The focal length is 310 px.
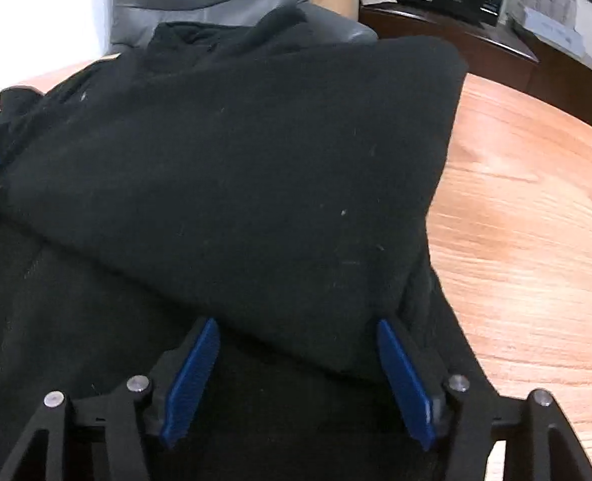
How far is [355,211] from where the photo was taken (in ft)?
0.414

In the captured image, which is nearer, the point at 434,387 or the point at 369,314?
the point at 434,387

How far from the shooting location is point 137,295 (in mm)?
126

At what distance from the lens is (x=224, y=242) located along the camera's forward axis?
0.413 ft

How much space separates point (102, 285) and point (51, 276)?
0.039m

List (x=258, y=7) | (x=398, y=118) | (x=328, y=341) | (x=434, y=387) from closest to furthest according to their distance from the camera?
1. (x=434, y=387)
2. (x=328, y=341)
3. (x=398, y=118)
4. (x=258, y=7)

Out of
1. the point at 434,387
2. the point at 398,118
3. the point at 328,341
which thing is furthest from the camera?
the point at 398,118

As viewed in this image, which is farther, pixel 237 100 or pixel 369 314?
pixel 237 100

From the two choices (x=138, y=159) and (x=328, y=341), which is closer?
(x=328, y=341)

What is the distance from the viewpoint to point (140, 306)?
0.405 feet

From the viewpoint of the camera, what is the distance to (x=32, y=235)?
0.142 metres

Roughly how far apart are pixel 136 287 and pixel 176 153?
2.89 inches

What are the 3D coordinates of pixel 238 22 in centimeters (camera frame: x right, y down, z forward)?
(-16.9, -64.3, 73.7)

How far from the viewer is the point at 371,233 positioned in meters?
0.121

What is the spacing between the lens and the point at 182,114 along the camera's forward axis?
171 millimetres

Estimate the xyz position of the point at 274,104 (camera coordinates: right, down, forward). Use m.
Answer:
(-0.012, -0.078, 0.165)

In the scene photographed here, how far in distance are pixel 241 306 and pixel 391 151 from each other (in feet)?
0.317

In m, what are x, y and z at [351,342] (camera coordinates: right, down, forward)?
(0.020, 0.037, 0.108)

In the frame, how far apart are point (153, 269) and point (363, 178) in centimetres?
10.1

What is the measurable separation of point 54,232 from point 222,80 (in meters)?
0.139

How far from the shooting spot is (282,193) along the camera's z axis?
0.435 ft

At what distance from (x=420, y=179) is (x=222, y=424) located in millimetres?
130

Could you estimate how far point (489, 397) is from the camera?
0.061 meters
